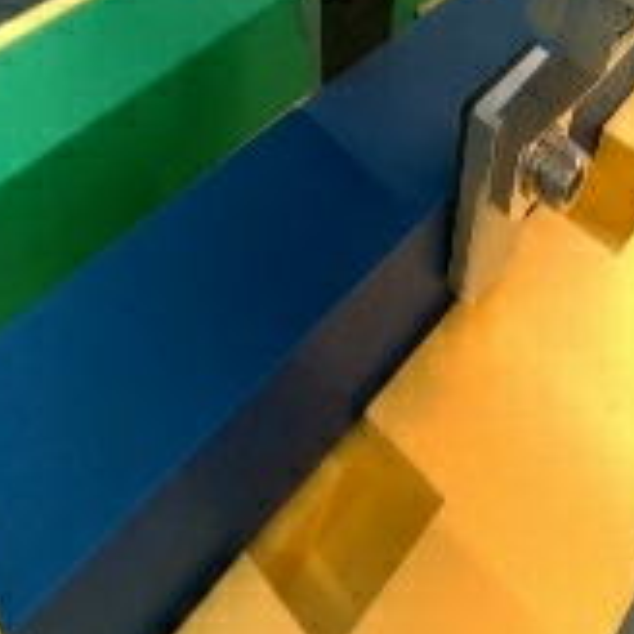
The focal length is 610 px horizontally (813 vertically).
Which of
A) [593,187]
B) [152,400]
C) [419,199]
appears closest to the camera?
[152,400]

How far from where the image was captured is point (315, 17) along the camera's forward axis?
0.423 feet

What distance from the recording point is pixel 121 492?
0.292 ft

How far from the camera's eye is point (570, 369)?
0.132 meters

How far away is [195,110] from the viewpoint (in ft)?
0.527

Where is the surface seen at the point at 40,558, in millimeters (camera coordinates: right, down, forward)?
(-37, 24, 85)

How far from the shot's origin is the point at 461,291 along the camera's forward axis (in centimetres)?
12.8

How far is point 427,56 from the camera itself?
0.459ft

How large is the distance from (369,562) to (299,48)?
4.31 inches

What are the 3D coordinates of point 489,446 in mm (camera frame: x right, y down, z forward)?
(36, 20, 125)

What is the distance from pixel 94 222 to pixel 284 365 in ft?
0.253

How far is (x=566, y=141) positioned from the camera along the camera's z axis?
10.3 cm

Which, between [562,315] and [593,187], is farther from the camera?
[593,187]

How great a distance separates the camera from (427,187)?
4.66 inches

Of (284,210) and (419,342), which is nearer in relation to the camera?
(284,210)

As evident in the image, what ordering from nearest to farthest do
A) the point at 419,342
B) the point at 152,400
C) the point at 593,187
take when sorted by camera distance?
the point at 152,400, the point at 419,342, the point at 593,187

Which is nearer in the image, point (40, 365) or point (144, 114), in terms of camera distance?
point (40, 365)

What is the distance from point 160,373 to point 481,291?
0.070 m

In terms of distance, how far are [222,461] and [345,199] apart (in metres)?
0.044

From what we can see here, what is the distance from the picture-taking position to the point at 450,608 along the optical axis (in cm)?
11.0

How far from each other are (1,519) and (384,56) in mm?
103

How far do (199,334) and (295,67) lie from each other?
96mm

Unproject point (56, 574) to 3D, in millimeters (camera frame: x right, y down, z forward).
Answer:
(-35, 26, 84)
